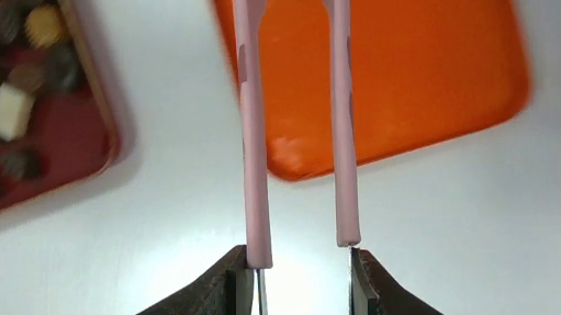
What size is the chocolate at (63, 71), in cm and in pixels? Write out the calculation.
Physical span ≈ 3.6 cm
Edges: (60, 44), (67, 93)
Span in pixels = √((67 − 60)² + (93 − 44)²) = 49 px
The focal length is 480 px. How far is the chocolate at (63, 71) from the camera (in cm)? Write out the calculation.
Distance = focal length × physical span ÷ span in pixels = 480 × 3.6 ÷ 49 = 35.3 cm
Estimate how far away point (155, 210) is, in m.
0.367
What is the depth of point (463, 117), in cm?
31.2
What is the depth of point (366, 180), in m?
0.333
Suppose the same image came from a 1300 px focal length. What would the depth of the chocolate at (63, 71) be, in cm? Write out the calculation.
Distance = focal length × physical span ÷ span in pixels = 1300 × 3.6 ÷ 49 = 95.5 cm
